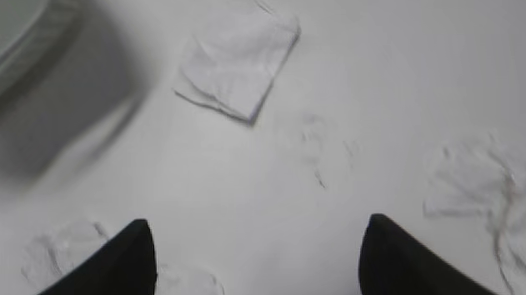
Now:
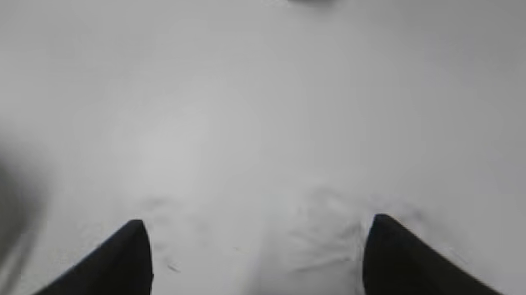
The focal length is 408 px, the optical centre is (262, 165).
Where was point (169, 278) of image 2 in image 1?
[301, 177]
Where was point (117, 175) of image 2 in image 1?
[269, 75]
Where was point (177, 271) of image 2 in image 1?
[309, 172]
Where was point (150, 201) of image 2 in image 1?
[294, 105]
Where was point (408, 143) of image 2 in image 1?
out of view
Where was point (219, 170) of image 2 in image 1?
[363, 90]
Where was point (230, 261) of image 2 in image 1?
[361, 174]
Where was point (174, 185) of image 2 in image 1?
[319, 95]
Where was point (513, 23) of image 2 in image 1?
out of view
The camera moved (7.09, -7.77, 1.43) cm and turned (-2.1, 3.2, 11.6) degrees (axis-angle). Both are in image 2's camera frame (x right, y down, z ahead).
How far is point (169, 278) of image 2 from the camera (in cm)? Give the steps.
Same point in image 1: (301, 177)
Lens distortion: small
With the camera's turn undone = (301, 177) rotated by (2.1, -3.2, -11.6) degrees = (278, 156)
Shift in y = 156 - 278 = -122 px
Pixels from centre = 156 - 165 = -9 px
Depth = (focal length * move down - pixels from centre * move ahead) / shift = (408 * (-7.77) - (-9) * 1.43) / (-122) = (-3170.16 - (-12.87)) / (-122) = -3157.29 / (-122) = 25.9 cm
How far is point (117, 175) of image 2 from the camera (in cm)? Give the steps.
Same point in image 1: (269, 75)
Lens distortion: small
With the camera's turn undone = (269, 75) rotated by (2.1, -3.2, -11.6) degrees = (226, 62)
Shift in y = 62 - 175 = -113 px
Pixels from centre = 62 - 165 = -103 px
Depth = (focal length * move down - pixels from centre * move ahead) / shift = (408 * (-7.77) - (-103) * 1.43) / (-113) = (-3170.16 - (-147.29)) / (-113) = -3022.87 / (-113) = 26.8 cm
